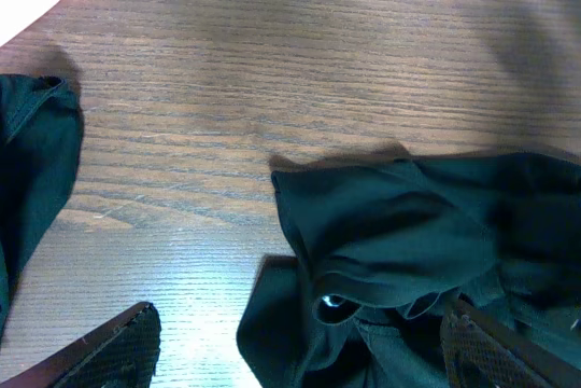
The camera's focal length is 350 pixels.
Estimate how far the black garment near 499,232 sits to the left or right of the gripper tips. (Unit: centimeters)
15.9 cm right

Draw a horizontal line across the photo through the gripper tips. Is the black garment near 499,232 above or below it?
above

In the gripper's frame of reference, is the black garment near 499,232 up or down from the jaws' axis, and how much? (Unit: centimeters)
7.2 cm down

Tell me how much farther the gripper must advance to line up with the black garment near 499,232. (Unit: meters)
0.157 m

